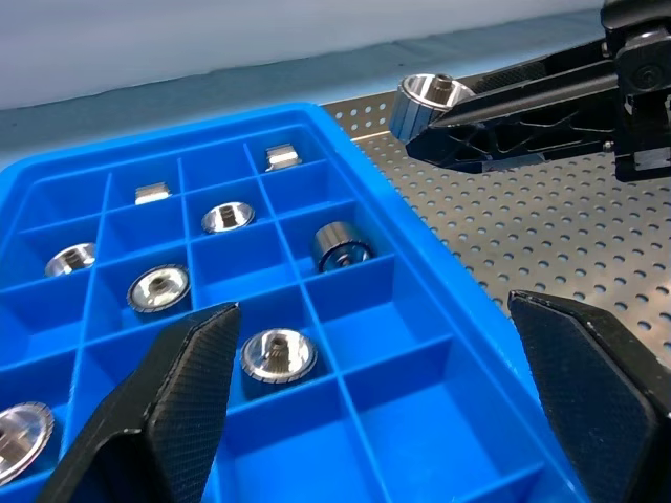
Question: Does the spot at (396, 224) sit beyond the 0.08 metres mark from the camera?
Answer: Yes

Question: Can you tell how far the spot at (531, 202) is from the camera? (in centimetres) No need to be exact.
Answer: 32

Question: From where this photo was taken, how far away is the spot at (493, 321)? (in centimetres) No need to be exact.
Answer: 15

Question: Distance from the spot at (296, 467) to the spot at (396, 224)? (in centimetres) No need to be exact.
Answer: 12

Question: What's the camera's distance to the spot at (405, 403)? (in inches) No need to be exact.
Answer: 7

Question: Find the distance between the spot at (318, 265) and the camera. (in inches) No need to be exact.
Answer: 9

